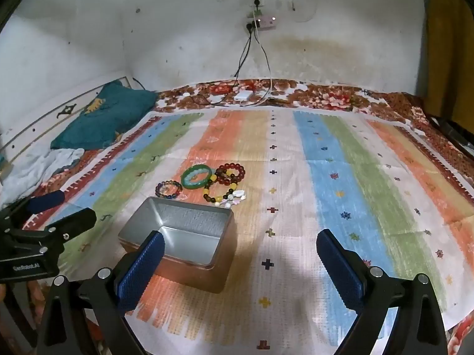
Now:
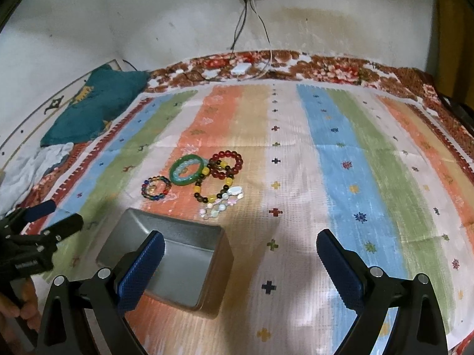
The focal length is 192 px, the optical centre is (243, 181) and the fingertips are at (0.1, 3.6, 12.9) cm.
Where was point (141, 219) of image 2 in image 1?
[158, 208]
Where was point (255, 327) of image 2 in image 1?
[257, 296]
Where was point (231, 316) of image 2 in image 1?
[235, 289]
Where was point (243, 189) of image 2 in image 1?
[246, 192]
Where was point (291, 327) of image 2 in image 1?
[288, 297]
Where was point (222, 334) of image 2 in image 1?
[226, 305]
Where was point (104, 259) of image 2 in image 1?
[124, 238]
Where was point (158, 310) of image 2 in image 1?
[167, 287]
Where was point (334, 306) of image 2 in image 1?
[325, 282]
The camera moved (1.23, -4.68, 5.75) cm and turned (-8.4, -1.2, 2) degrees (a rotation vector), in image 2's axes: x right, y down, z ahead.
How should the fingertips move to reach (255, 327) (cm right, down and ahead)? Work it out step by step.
In image 1: (257, 296)
Lens distortion: too large to triangulate
Estimated depth: about 16.1 cm
Right of the camera: about 1.3 cm
Down from the camera: about 15.6 cm
Offset = (right, down, depth) - fingertips = (1.3, 15.6, 16.1) - (0.1, 3.6, 12.9) = (1.2, 12.0, 3.2) cm
Between the fingers? no
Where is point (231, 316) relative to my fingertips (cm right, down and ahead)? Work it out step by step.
In image 1: (235, 289)
Lens distortion: too large to triangulate
Estimated depth: about 17.4 cm
Right of the camera: about -1.4 cm
Down from the camera: about 15.0 cm
Offset = (right, down, depth) - fingertips = (-1.4, 15.0, 17.4) - (0.1, 3.6, 12.9) = (-1.5, 11.4, 4.5) cm
Between the fingers? no
